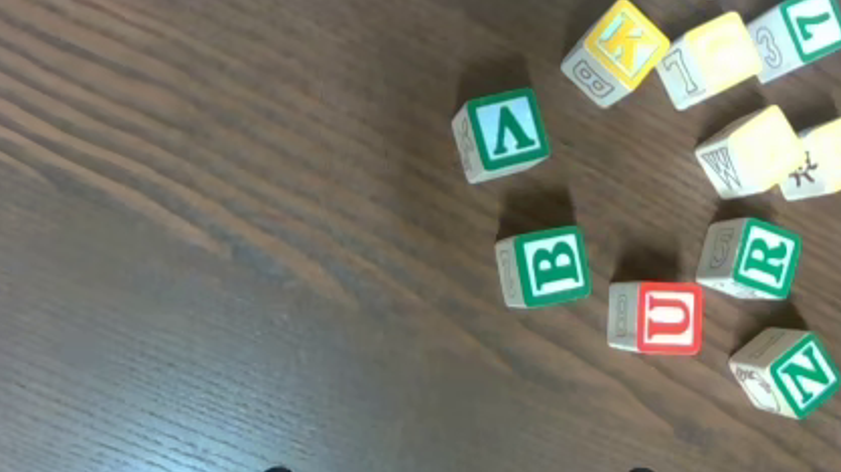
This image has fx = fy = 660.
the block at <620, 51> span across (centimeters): 3.9
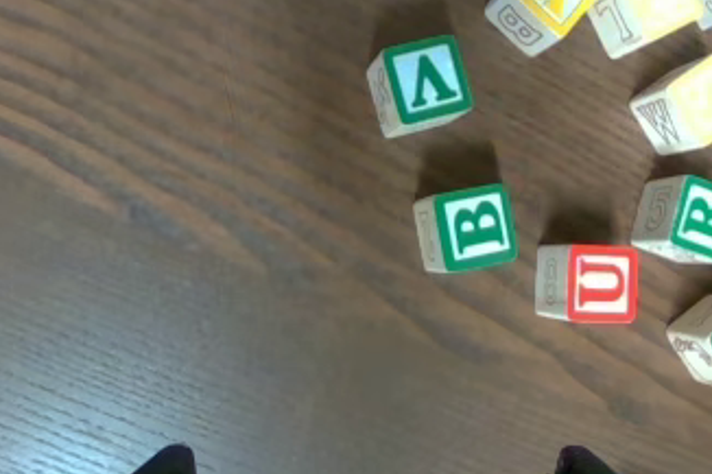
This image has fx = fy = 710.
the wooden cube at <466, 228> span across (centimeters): 3.6
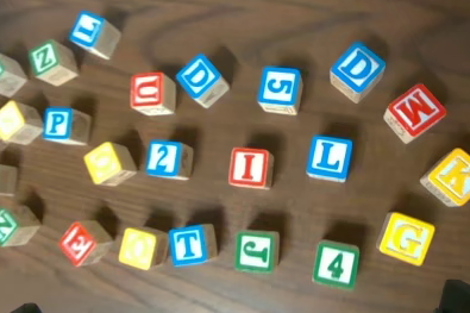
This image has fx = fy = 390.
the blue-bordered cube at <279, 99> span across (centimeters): 3.3
